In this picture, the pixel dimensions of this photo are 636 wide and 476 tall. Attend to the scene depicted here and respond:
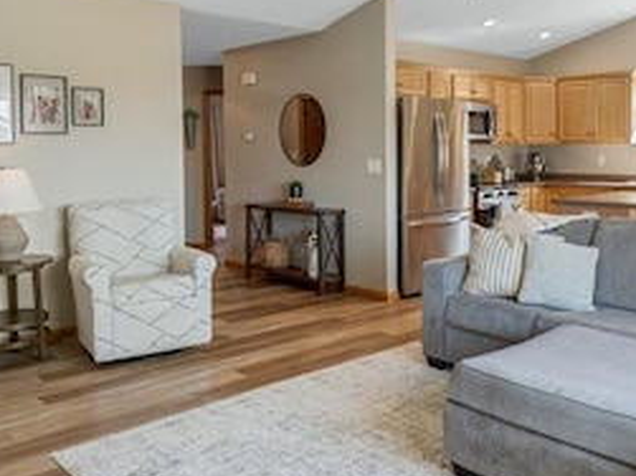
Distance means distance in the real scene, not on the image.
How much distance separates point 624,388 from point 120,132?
3962 millimetres

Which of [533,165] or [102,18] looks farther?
[533,165]

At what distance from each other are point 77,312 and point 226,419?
171cm

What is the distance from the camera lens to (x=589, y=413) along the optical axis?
2410 mm

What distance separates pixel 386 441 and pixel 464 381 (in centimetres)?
64

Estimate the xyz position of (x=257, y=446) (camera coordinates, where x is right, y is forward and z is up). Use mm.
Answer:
(-251, 3278, -908)

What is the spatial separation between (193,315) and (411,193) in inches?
90.0

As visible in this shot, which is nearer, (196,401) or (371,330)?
(196,401)

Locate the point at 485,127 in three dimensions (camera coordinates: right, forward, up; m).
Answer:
(1.86, 7.51, 1.22)

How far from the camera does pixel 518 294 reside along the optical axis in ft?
12.6

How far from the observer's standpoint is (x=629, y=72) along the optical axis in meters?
7.45

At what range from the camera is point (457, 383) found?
284 cm

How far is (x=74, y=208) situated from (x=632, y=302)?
3567mm

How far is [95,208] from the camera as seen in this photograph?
16.1 feet

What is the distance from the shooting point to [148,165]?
17.7ft

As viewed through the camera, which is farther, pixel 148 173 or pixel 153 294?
pixel 148 173

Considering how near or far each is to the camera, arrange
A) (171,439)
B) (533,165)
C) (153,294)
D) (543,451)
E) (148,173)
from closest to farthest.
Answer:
1. (543,451)
2. (171,439)
3. (153,294)
4. (148,173)
5. (533,165)

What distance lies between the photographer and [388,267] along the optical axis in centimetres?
605

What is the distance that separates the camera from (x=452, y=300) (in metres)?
4.06

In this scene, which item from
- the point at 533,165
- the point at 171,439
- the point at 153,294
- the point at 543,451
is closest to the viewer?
the point at 543,451

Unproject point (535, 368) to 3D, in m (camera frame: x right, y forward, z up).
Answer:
(0.84, 2.69, -0.49)

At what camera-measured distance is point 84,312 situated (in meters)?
4.54

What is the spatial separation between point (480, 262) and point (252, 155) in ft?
12.5
